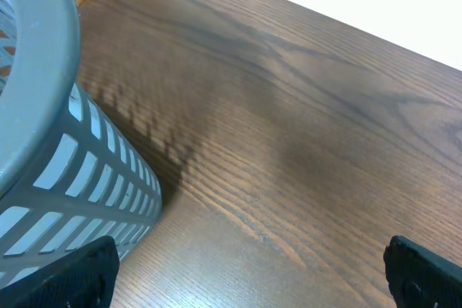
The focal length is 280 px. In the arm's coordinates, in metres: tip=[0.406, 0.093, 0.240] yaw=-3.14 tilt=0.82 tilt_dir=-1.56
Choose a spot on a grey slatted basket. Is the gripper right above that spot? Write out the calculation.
Grey slatted basket: pixel (32, 154)
Where the gripper would land: (248, 257)
Offset right in the picture ≈ -0.077 m
Offset up in the picture ≈ 0.032 m
Picture right, in the arm's axes = (cos(yaw), sin(yaw)) = (cos(-3.14), sin(-3.14)) = (-1.000, -0.002)
Picture up, in the arm's axes = (-sin(yaw), cos(yaw)) = (0.002, -1.000)
Move = offset right × picture right + offset up × picture up = -0.077 × (-1.000, -0.002) + 0.032 × (0.002, -1.000) = (0.077, -0.032) m
New position = tip + move = (0.406, 0.093) + (0.077, -0.032) = (0.483, 0.061) m
Length of the move = √(0.077² + (-0.032)²) = 0.083 m
Lined up (within 0.02 m)? 0.083 ≥ 0.02, so no
